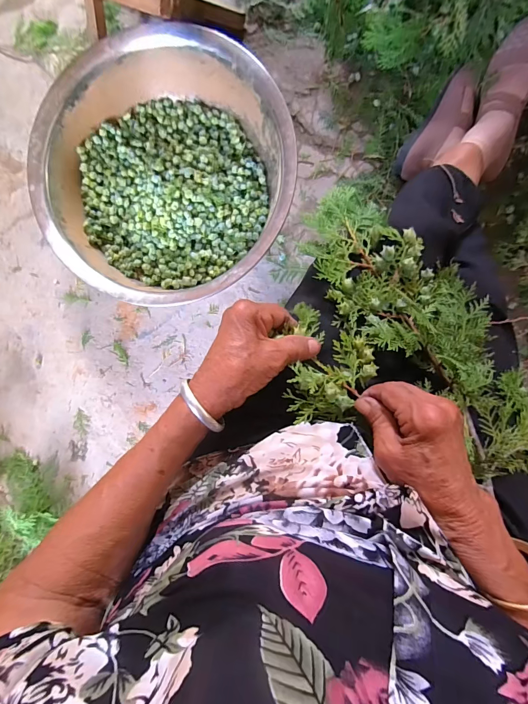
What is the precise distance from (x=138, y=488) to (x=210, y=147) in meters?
0.63

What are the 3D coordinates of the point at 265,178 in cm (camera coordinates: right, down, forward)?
(0.3, -34.1, 67.1)

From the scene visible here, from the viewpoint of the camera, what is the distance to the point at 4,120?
77.3 centimetres

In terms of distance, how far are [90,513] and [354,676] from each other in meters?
0.20

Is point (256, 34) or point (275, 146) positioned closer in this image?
point (275, 146)

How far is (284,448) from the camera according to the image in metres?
0.29

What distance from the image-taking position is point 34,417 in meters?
0.77

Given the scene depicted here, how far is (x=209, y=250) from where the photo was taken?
2.144 ft

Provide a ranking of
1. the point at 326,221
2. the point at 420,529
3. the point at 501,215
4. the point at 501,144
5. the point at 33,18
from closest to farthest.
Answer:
the point at 420,529 → the point at 326,221 → the point at 501,144 → the point at 501,215 → the point at 33,18

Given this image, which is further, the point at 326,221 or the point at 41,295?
the point at 41,295

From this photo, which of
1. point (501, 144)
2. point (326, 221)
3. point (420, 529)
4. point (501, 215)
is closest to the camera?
point (420, 529)

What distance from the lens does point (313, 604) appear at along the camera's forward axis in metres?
0.17

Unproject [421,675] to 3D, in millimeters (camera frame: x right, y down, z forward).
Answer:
(70, 144, 151)

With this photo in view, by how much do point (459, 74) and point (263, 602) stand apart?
823 mm

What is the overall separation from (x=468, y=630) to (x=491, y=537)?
0.311 feet

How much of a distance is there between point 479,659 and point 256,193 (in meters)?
0.69

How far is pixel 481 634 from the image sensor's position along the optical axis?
0.17m

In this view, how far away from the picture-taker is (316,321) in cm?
34.1

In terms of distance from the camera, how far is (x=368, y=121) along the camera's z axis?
2.270 feet

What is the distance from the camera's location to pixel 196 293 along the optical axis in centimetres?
59.2

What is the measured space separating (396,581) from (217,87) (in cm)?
78.7

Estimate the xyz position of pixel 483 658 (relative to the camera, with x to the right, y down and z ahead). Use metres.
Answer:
(0.103, 0.144, 0.161)
